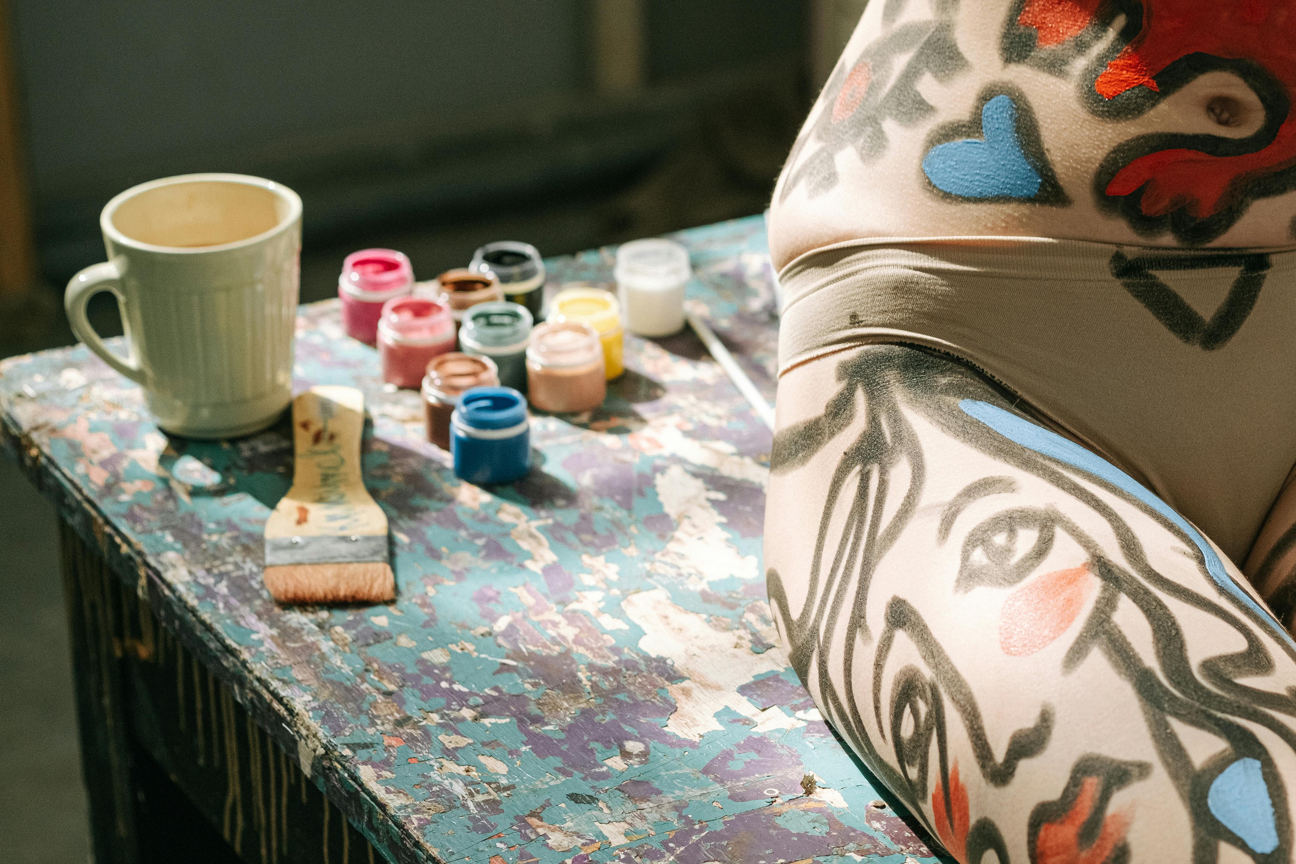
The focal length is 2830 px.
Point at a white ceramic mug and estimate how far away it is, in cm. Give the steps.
Location: (202, 298)
Endpoints: (187, 175), (216, 436)
Size in pixels = sqrt((216 - 187)^2 + (436 - 175)^2) = 263 px
Real size: about 11.8 cm
Depth = focal length * real size / size in pixels = 2830 * 11.8 / 263 = 127.0 cm
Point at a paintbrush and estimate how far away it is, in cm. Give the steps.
Location: (327, 510)
Endpoints: (327, 386), (327, 602)
Size in pixels = 602 - 386 = 216 px
Real size: about 9.2 cm
Depth = focal length * real size / size in pixels = 2830 * 9.2 / 216 = 120.5 cm
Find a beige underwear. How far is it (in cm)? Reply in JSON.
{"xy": [1140, 339], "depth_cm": 110.3}
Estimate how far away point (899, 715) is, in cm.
102.3
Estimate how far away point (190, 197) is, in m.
1.315
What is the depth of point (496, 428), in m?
1.255
